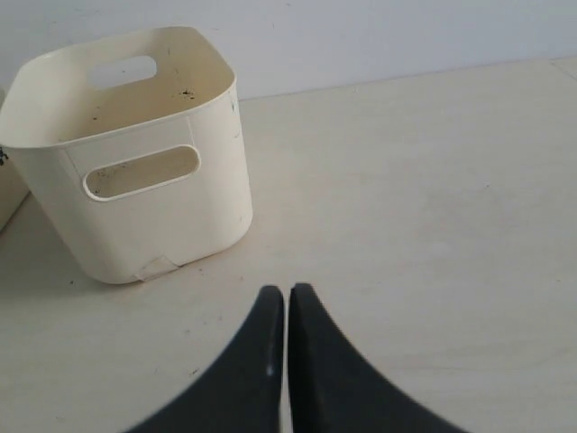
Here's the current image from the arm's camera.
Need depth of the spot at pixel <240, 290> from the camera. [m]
Around 0.353 m.
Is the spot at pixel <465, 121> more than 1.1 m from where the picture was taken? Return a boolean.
False
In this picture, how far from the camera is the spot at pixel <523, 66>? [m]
Around 0.638 m.
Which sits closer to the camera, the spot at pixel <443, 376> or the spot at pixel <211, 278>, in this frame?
The spot at pixel <443, 376>.
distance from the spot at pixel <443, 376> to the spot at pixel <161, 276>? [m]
Around 0.229 m.
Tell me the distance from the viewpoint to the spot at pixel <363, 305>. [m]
Around 0.327 m.
